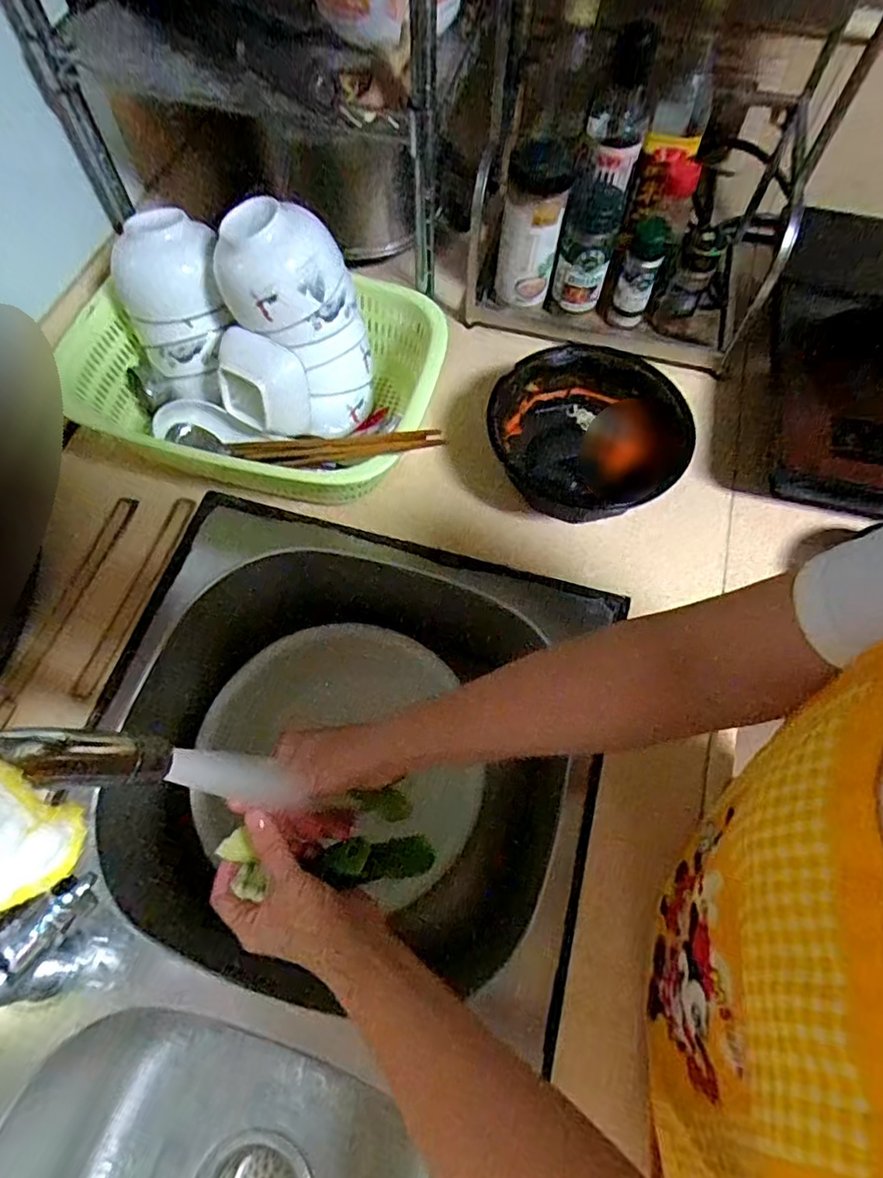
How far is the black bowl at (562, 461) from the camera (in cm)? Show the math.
Edge pixels: (486, 432), (696, 432)
Real size ≈ 21.0 cm
Size in the image = 696 - 486 = 210 px
Focal length ≈ 600 px
Distance = focal length · real size / size in the image = 600 · 21.0 / 210 = 60.0 cm
